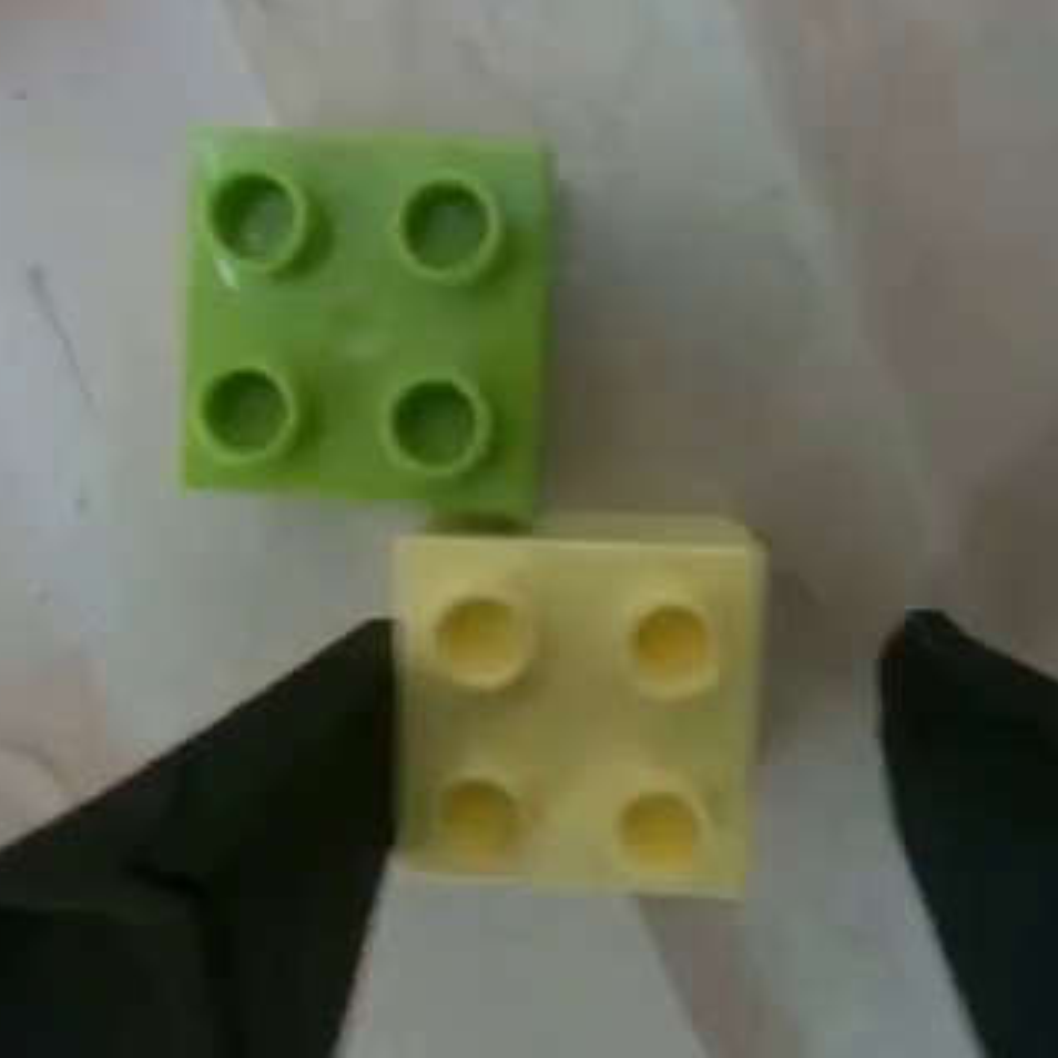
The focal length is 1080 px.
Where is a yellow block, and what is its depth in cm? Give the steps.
Location: (580, 623)
Opposite edges: (400, 691), (756, 710)
Size in pixels = √((756 − 400)² + (710 − 691)²) = 357 px
Real size ≈ 3.1 cm
Depth = focal length × real size / size in pixels = 1080 × 3.1 / 357 = 9.4 cm
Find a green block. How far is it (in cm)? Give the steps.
Location: (367, 264)
Opposite edges: (357, 496), (375, 137)
Size in pixels = √((375 − 357)² + (496 − 137)²) = 359 px
Real size ≈ 3.0 cm
Depth = focal length × real size / size in pixels = 1080 × 3.0 / 359 = 9.0 cm
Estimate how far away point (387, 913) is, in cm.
11.8
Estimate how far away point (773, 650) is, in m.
0.112
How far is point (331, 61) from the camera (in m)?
0.110
